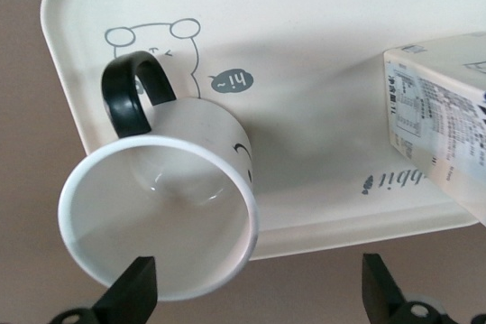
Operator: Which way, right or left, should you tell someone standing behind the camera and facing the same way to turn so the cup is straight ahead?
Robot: Left
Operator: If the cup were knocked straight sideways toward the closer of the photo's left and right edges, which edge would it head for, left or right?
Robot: Left
